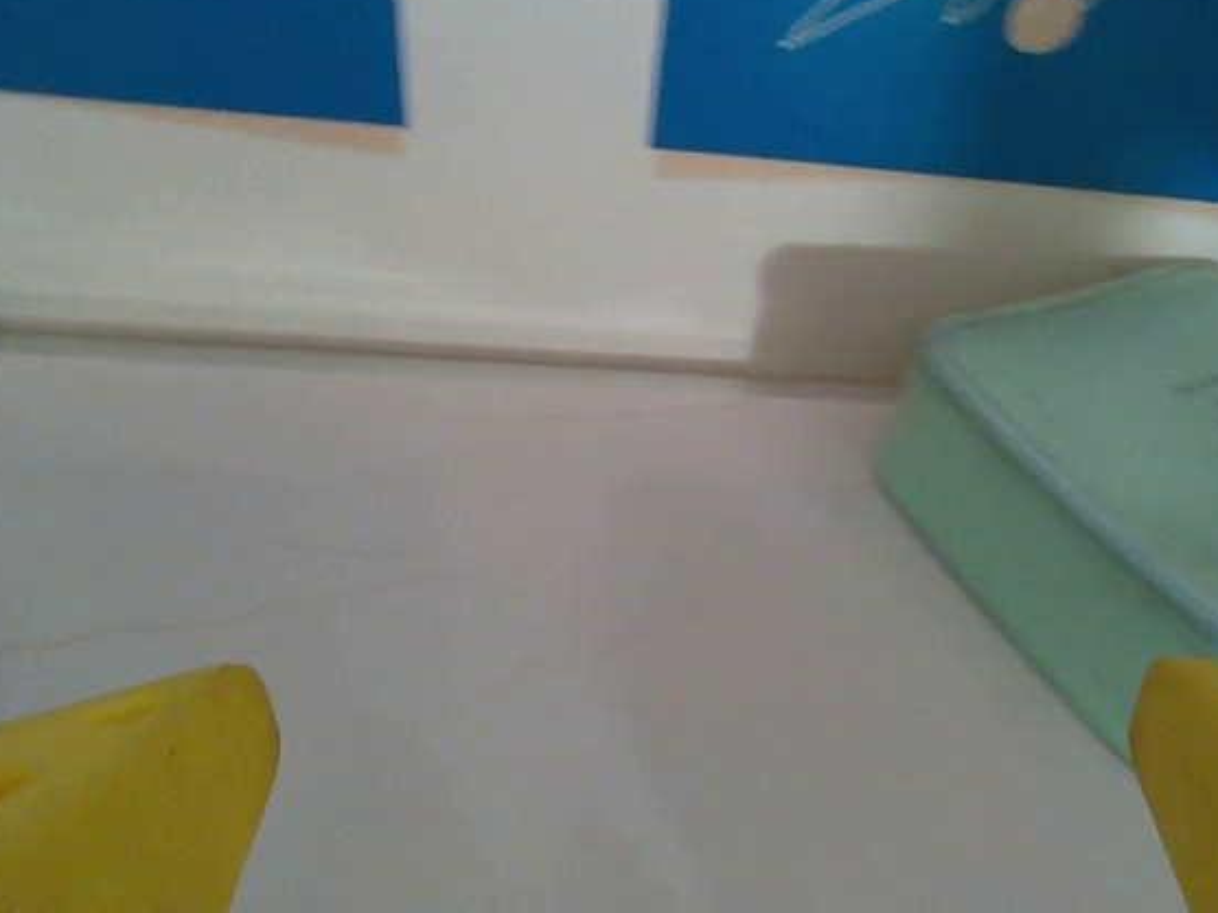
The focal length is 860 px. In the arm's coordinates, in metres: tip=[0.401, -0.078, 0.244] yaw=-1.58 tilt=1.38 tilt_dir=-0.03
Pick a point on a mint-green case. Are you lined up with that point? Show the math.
Mint-green case: at (1168, 498)
Spot straight below the gripper: below the picture
Gap right in the picture ≈ 0.212 m
Gap up in the picture ≈ 0.200 m
Picture right, in the arm's axes = (cos(yaw), sin(yaw)) = (cos(-1.58), sin(-1.58)) = (-0.009, -1.000)
Picture up, in the arm's axes = (-sin(yaw), cos(yaw)) = (1.000, -0.009)
Move = gap right × picture right + gap up × picture up = 0.212 × (-0.009, -1.000) + 0.200 × (1.000, -0.009) = (0.198, -0.214) m
Goal = tip + move = (0.401, -0.078) + (0.198, -0.214) = (0.599, -0.292) m
Distance to move = √(0.198² + (-0.214)²) = 0.292 m
Lined up (within 0.02 m)? 0.292 ≥ 0.02, so no
